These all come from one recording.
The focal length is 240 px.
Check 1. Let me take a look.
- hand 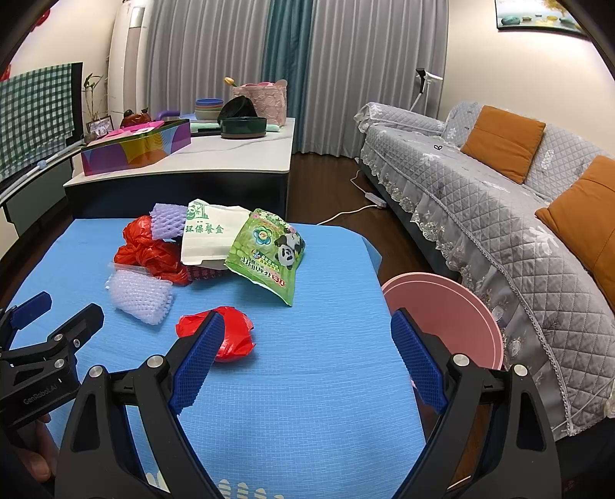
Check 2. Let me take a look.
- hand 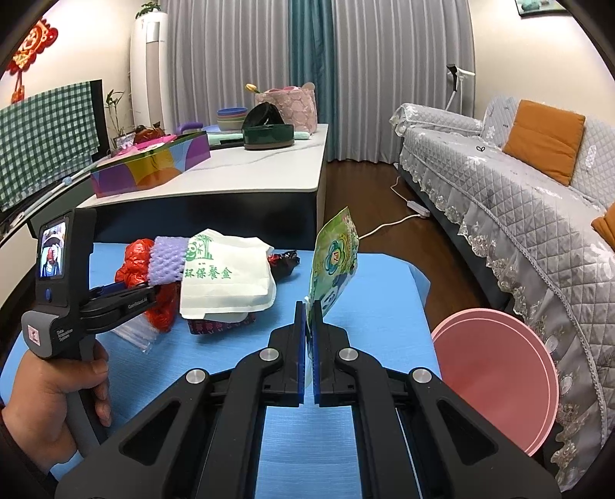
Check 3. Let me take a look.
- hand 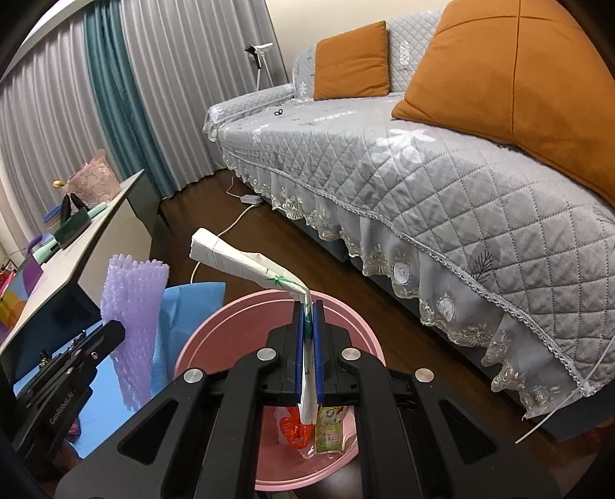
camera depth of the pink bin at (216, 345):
0.296 metres
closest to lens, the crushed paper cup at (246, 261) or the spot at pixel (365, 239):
The crushed paper cup at (246, 261)
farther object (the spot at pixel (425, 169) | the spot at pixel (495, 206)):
The spot at pixel (425, 169)
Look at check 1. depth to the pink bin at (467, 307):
0.367 metres
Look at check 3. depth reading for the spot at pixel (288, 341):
0.086 metres
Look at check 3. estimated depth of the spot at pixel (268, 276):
0.112 metres
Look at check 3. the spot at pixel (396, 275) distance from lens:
0.396 metres
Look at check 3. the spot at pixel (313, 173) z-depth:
0.491 metres
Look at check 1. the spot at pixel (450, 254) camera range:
0.634 metres
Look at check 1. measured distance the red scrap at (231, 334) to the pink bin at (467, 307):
0.412 metres
